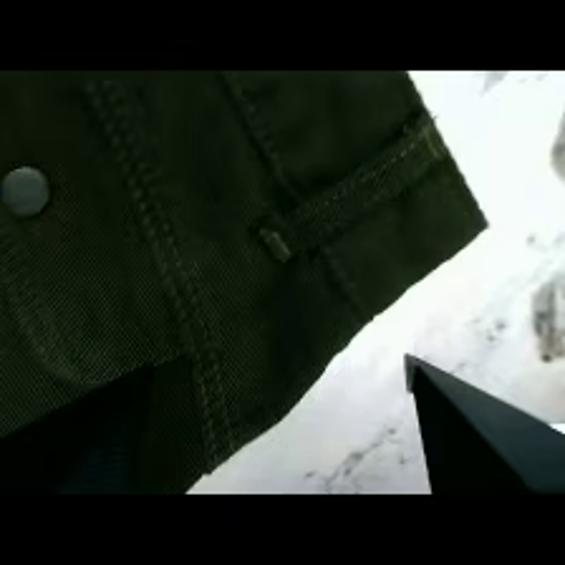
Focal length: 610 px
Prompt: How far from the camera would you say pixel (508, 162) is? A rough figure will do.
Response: That's 17 cm.

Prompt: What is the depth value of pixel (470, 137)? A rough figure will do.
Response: I'd say 17 cm.

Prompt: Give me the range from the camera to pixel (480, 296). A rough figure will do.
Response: 19 cm or so.

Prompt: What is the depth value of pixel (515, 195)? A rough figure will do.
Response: Depth: 17 cm.

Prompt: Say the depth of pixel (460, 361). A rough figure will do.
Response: Somewhere near 19 cm.

